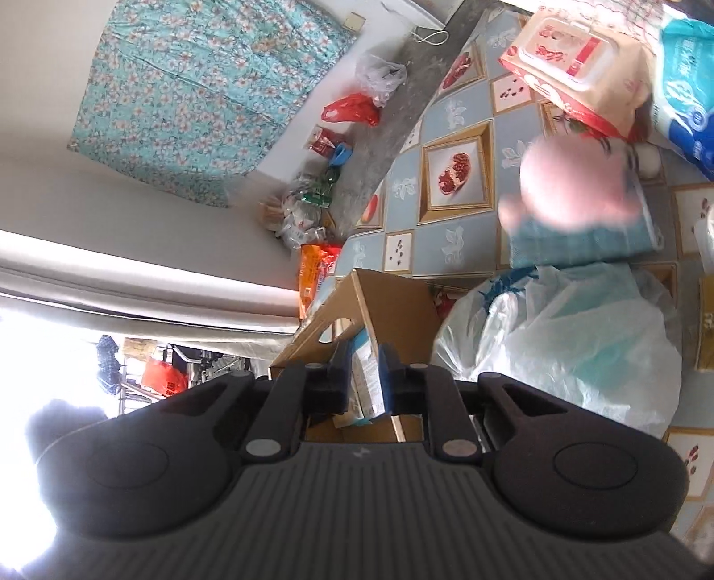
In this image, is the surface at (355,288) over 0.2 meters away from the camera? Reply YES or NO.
YES
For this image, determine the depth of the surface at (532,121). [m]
approx. 0.32 meters
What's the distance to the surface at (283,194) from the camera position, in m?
approx. 1.86 meters
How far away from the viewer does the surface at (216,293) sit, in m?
approx. 1.56 meters
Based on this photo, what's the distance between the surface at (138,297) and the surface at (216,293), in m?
approx. 0.41 meters
